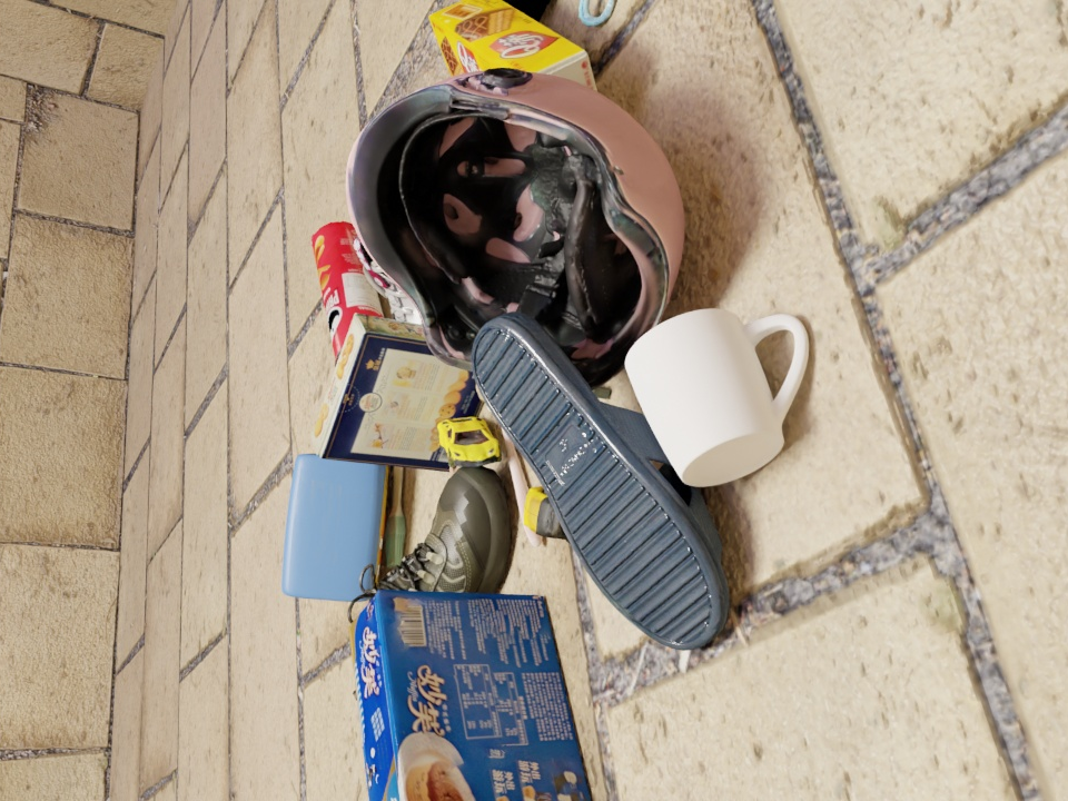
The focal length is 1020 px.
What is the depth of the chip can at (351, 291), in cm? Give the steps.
Opposite edges: (312, 235), (339, 354)
Physical size across the line of sight: about 15.1 cm
Size in the image = sqrt((339 - 312)^2 + (354 - 235)^2) = 122 px
Depth = focal length * physical size / size in the image = 1020 * 15.1 / 122 = 126.2 cm
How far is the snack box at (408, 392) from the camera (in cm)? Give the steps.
Opposite edges: (419, 326), (372, 463)
Physical size across the line of sight: about 13.9 cm
Size in the image = sqrt((419 - 372)^2 + (463 - 326)^2) = 145 px
Depth = focal length * physical size / size in the image = 1020 * 13.9 / 145 = 97.8 cm
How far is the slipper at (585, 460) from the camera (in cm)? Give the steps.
Opposite edges: (502, 315), (708, 644)
Physical size across the line of sight: about 26.8 cm
Size in the image = sqrt((708 - 502)^2 + (644 - 315)^2) = 388 px
Depth = focal length * physical size / size in the image = 1020 * 26.8 / 388 = 70.5 cm
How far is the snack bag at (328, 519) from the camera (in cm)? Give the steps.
Opposite edges: (343, 461), (327, 600)
Physical size across the line of sight: about 16.0 cm
Size in the image = sqrt((343 - 327)^2 + (600 - 461)^2) = 140 px
Depth = focal length * physical size / size in the image = 1020 * 16.0 / 140 = 116.6 cm
